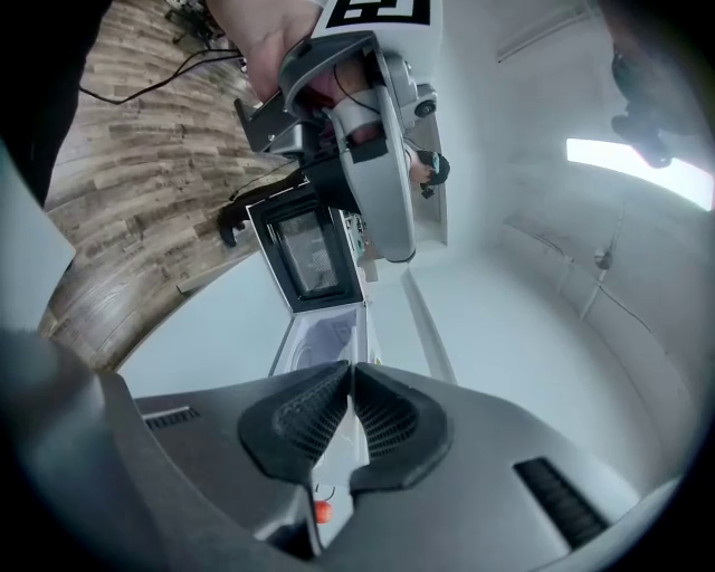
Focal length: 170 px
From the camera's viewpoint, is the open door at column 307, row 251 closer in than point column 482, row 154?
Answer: Yep.
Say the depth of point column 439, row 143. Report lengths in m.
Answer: 1.710
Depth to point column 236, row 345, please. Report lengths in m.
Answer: 0.311
